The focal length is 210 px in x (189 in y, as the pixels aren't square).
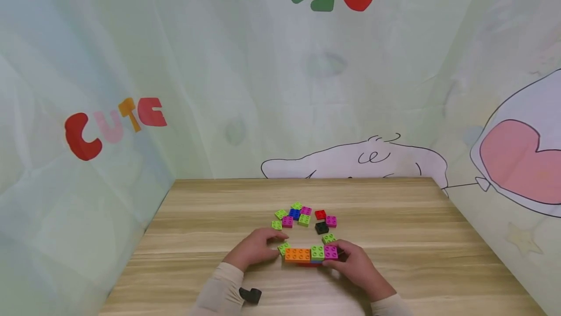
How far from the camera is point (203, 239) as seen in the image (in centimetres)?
60.0

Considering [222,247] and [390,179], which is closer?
[222,247]

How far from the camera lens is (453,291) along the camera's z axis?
50.8 cm

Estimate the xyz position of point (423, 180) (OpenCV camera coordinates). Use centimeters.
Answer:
(51.8, 9.6, 82.4)

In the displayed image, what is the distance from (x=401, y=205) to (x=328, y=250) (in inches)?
13.76

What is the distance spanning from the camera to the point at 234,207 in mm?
695

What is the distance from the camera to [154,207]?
0.662 m

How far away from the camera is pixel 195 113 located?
0.634 metres

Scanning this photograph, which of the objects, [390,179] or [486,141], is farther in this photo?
[390,179]

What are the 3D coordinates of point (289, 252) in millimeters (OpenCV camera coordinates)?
(2, 262, 535)

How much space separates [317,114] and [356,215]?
1.222 feet

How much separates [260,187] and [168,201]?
0.302 metres

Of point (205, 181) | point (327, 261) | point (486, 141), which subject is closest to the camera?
point (327, 261)

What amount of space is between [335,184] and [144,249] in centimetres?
62.6

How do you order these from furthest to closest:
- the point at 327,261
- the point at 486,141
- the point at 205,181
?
the point at 205,181
the point at 486,141
the point at 327,261

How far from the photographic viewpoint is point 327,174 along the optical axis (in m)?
0.817

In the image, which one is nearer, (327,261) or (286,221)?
(327,261)

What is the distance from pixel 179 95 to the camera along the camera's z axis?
601 millimetres

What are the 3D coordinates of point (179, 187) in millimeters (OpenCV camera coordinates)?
(-381, 113, 748)

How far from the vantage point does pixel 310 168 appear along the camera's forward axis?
79.6 cm

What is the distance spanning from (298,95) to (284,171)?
0.316 meters

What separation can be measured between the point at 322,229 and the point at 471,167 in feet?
1.598

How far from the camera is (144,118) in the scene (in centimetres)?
60.0
